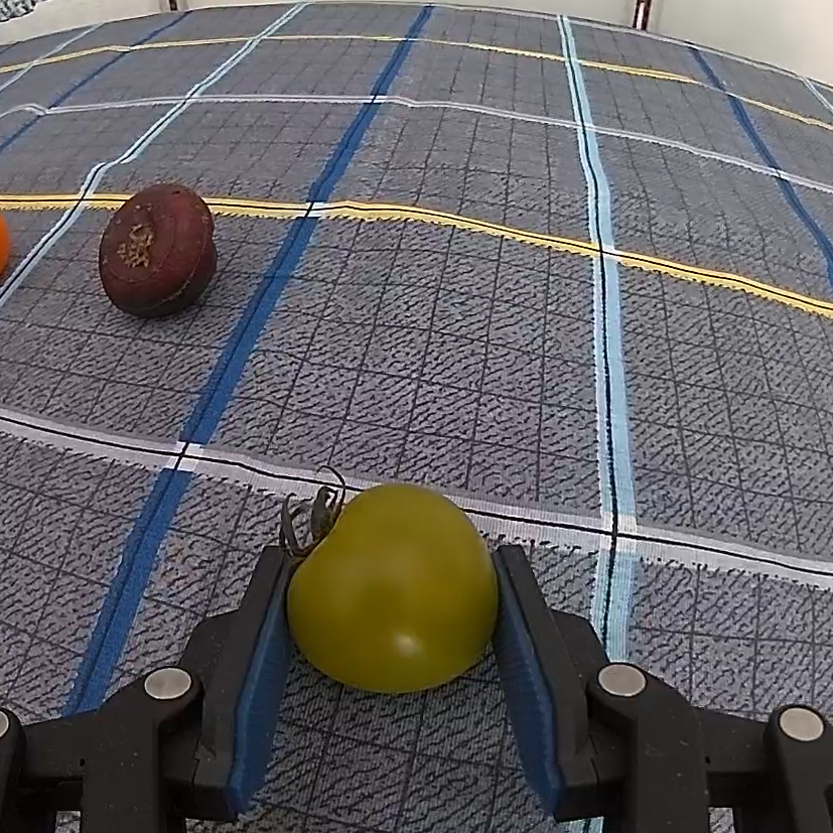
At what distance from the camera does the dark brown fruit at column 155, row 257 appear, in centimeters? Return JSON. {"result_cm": 16.7}
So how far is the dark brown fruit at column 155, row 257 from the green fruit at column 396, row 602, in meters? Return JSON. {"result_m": 0.124}
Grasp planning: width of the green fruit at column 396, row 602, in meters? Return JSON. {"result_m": 0.033}
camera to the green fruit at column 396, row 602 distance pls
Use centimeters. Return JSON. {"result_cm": 9.5}
